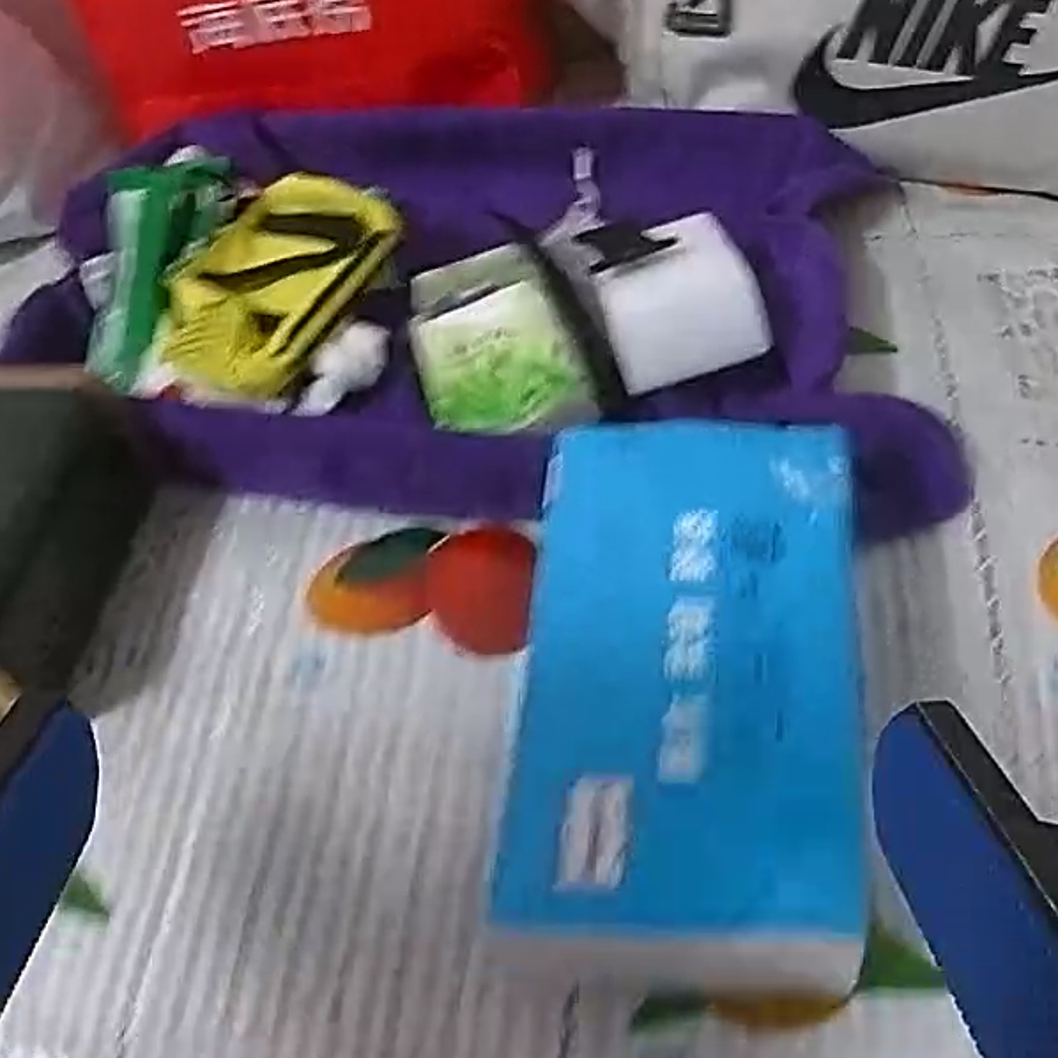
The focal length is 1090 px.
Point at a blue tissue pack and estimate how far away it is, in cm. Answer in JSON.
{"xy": [685, 797], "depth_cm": 23.9}
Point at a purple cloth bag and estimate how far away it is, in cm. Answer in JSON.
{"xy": [467, 172], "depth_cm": 51.9}
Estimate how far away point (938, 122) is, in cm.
44.5
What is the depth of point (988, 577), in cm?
32.7
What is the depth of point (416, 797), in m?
0.315
